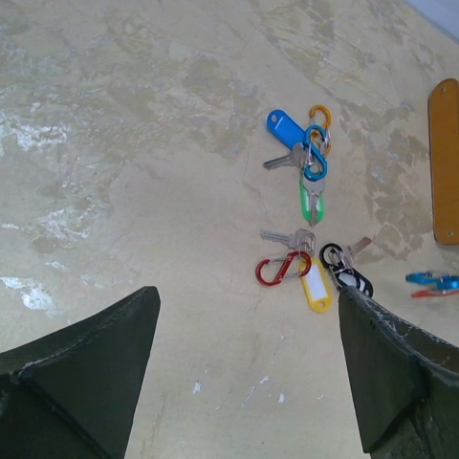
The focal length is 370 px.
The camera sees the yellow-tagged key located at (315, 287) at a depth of 33 centimetres.
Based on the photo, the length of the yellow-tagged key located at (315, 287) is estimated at 4 centimetres.
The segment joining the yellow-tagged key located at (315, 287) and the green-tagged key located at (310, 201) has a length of 8 centimetres.
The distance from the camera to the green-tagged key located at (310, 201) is 34 centimetres.
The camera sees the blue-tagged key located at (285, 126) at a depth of 33 centimetres.
